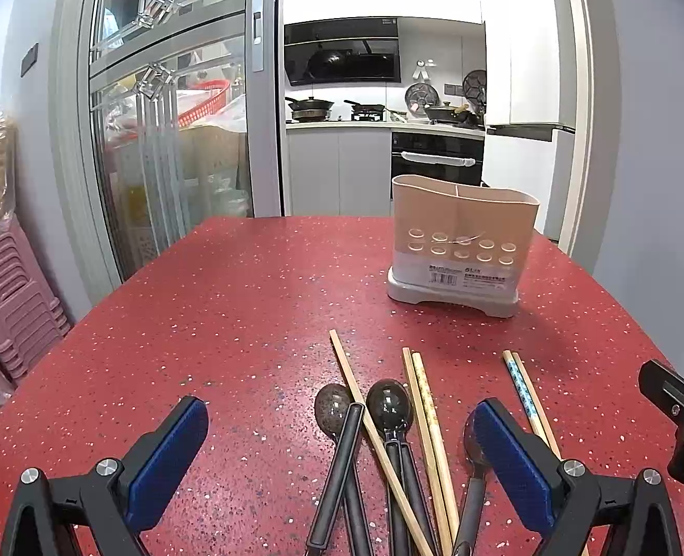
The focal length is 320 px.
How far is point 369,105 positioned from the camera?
197.7 cm

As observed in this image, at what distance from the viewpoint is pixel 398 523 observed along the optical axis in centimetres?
13.4

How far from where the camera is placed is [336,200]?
2.097 meters

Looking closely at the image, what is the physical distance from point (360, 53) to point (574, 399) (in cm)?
252.4

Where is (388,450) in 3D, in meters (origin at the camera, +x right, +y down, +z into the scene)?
(0.030, 0.108, 0.179)

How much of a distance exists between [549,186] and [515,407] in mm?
616

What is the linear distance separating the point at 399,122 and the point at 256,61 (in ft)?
4.754

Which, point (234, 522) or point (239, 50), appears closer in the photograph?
point (234, 522)

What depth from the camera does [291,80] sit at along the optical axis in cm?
218.3

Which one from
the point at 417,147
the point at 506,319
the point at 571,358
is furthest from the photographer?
the point at 417,147

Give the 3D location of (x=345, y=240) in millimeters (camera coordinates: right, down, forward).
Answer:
(6, -62, 531)

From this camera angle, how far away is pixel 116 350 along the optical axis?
273 millimetres

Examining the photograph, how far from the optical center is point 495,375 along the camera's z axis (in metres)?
0.242

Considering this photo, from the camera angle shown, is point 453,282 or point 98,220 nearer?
point 453,282

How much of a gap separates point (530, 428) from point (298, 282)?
0.304 meters

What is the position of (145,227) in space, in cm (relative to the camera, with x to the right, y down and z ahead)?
(-59.7, -16.6, 84.3)

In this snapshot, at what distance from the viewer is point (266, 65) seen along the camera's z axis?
0.546 meters

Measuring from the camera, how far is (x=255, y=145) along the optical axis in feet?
2.070

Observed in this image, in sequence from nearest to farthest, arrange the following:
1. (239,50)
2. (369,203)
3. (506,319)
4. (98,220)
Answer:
1. (506,319)
2. (239,50)
3. (98,220)
4. (369,203)

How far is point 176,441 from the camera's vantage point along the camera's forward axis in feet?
0.254

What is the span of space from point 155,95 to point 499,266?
853 mm

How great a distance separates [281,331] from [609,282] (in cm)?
65.6

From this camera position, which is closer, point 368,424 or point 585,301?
point 368,424
